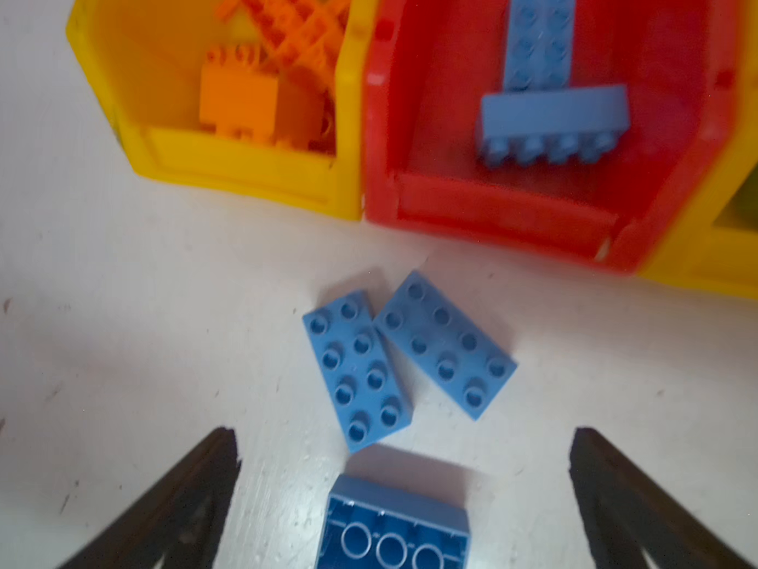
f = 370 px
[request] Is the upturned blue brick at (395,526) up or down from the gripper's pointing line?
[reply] It's down in the gripper's frame.
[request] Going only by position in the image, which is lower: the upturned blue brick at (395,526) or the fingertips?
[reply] The upturned blue brick at (395,526) is lower in the image.
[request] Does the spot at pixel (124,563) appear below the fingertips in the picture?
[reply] Yes.
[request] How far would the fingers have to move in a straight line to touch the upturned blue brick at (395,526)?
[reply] About 4.2 inches straight-line.
